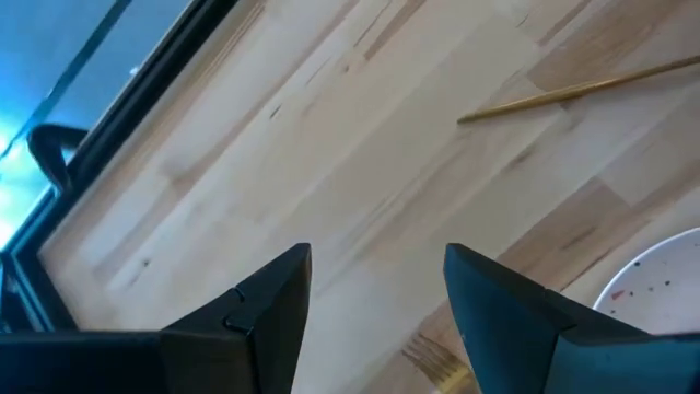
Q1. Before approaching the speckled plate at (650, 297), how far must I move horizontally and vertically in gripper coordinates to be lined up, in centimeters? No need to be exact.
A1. The sideways and vertical offset from the gripper's axis to the speckled plate at (650, 297) is 18 cm to the right and 8 cm down.

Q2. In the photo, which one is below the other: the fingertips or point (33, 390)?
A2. In the photo, point (33, 390) is below the fingertips.

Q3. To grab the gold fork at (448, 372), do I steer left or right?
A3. The gold fork at (448, 372) lies to the gripper's right.

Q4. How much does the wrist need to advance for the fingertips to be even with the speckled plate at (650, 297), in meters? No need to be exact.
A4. The axial distance from the jaws to the speckled plate at (650, 297) is 0.10 m.

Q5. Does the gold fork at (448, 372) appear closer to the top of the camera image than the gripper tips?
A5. No.

